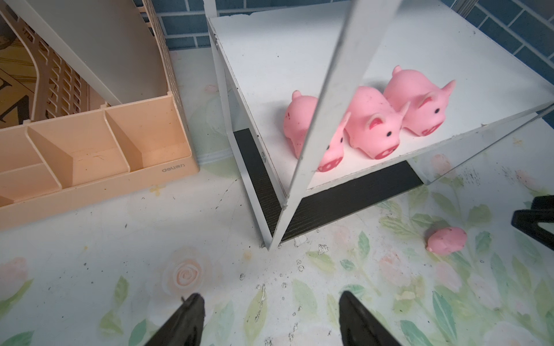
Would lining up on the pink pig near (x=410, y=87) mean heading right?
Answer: yep
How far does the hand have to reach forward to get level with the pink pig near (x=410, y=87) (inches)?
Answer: 3.3 inches
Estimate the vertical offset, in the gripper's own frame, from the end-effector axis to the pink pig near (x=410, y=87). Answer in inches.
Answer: up: 3.3 inches
